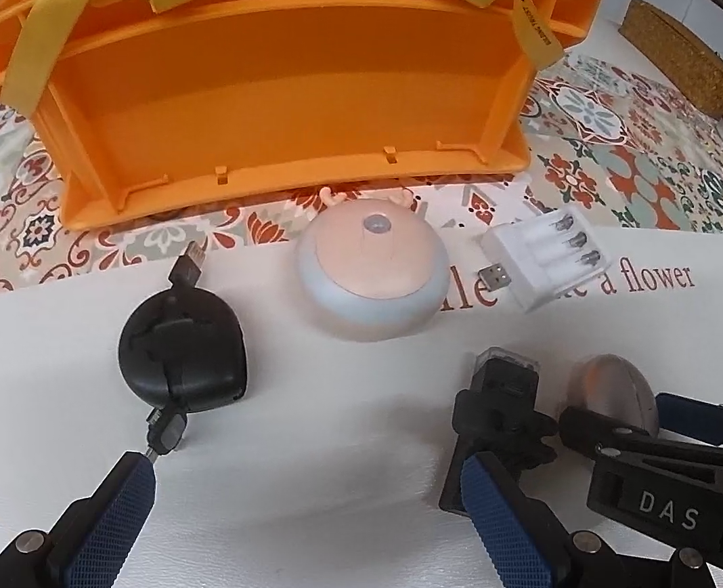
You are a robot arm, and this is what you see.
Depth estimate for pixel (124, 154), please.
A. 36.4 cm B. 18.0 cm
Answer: B
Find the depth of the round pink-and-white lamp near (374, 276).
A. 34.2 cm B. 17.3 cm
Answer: B
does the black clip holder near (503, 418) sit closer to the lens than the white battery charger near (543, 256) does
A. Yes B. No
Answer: A
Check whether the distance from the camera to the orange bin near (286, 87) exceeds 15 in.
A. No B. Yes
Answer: A
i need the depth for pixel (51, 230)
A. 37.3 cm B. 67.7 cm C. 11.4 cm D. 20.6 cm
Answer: D
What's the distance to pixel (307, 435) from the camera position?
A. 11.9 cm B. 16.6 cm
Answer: B
